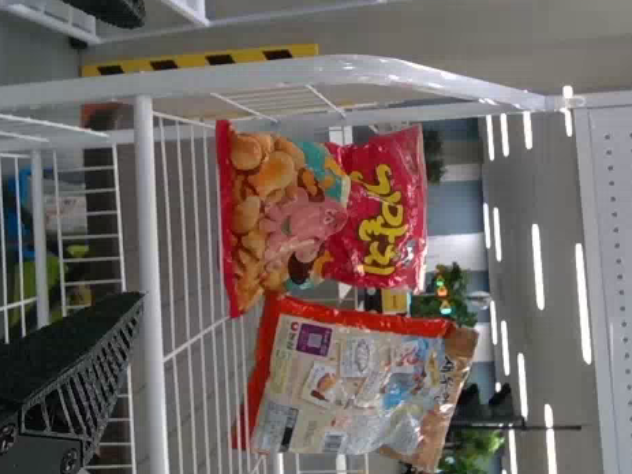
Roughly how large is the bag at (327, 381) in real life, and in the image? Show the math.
Real span ≈ 19.8 cm
Edge pixels: (254, 371), (454, 401)
Span in pixels = √((454 - 254)² + (401 - 371)²) = 202 px
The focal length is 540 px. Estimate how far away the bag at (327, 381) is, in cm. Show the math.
Distance from the camera = focal length · real span / span in pixels = 540 · 19.8 / 202 = 52.9 cm
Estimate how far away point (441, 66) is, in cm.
165.5
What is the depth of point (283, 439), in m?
0.502
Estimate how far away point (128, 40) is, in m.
1.700
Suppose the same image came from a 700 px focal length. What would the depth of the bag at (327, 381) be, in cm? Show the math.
Distance from the camera = focal length · real span / span in pixels = 700 · 19.8 / 202 = 68.6 cm
